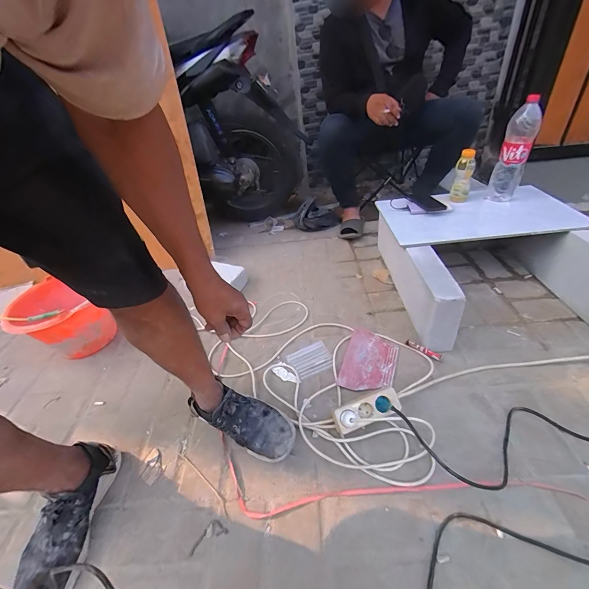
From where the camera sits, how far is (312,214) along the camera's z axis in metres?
1.414

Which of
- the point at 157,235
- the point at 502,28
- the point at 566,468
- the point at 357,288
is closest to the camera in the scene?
the point at 157,235

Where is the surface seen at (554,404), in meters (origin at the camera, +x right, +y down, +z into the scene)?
(0.607, 0.256, 0.729)

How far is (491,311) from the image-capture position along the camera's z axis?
0.987 metres

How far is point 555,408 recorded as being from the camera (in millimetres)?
720

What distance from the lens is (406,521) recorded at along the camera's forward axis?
59.0 centimetres

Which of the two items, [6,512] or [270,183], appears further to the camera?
[270,183]

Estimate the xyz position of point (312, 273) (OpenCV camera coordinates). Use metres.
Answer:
(0.070, -0.083, 1.246)

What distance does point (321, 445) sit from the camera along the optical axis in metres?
0.714

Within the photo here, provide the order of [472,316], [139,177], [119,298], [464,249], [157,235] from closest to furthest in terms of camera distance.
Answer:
[139,177] → [157,235] → [119,298] → [472,316] → [464,249]

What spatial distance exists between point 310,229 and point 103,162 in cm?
118.5

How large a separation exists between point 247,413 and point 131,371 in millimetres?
453

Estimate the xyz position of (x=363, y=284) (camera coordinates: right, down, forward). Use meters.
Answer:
(0.257, -0.038, 1.164)

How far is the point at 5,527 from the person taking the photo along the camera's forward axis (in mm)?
662

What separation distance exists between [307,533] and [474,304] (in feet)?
2.685

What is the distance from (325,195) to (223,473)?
5.228 feet

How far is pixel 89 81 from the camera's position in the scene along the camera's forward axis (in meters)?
0.228

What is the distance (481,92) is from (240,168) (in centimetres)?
128.1

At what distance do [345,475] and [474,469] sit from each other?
265 mm

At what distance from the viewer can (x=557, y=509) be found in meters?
0.577

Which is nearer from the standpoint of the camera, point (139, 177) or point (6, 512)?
point (139, 177)

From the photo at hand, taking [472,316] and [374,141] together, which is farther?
[374,141]

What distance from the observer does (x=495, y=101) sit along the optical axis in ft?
5.203
